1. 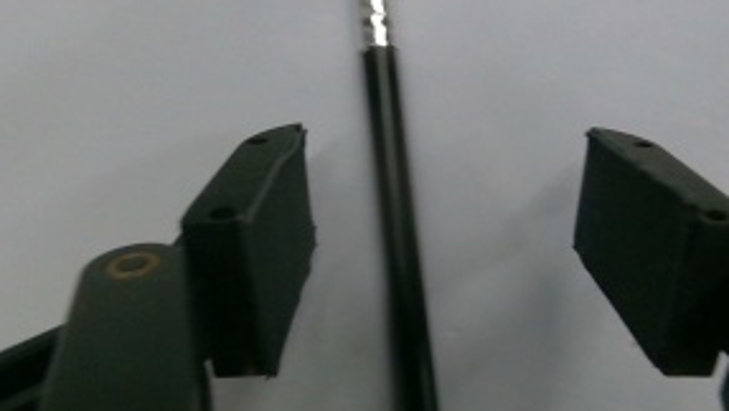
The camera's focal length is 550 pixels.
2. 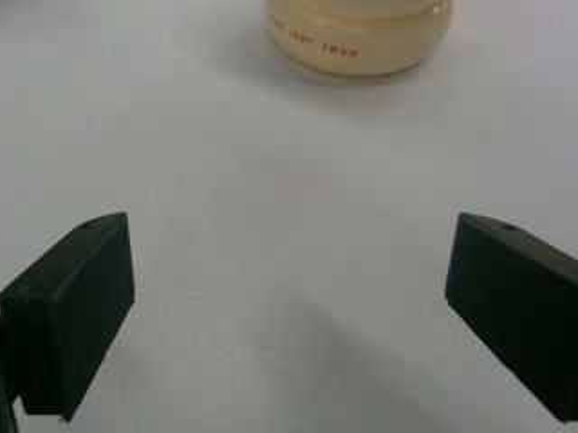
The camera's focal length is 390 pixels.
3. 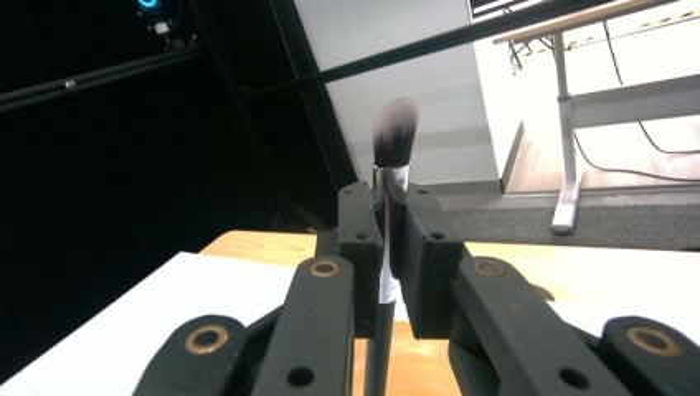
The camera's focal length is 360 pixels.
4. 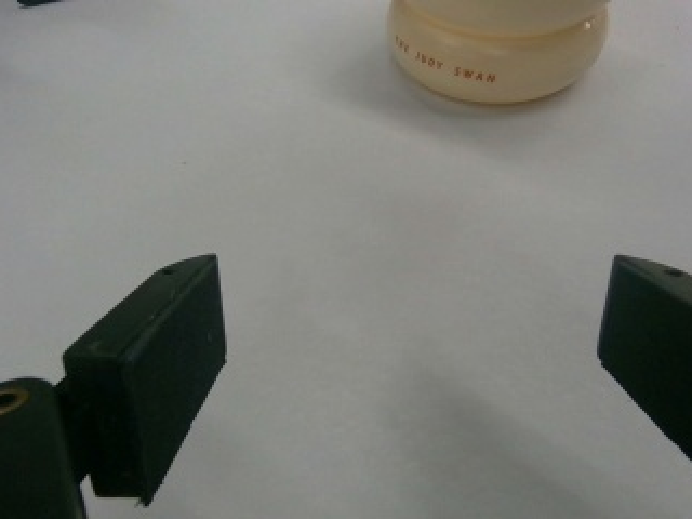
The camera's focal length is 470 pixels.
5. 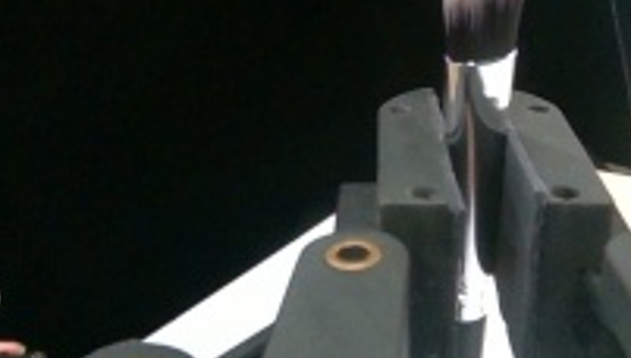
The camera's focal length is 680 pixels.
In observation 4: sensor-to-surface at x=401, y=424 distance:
14 centimetres
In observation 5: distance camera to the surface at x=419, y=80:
154 centimetres
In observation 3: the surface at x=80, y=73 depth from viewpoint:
110 centimetres
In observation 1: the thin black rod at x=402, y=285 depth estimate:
11 centimetres
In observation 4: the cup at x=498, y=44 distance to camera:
19 centimetres
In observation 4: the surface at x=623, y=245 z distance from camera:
17 centimetres
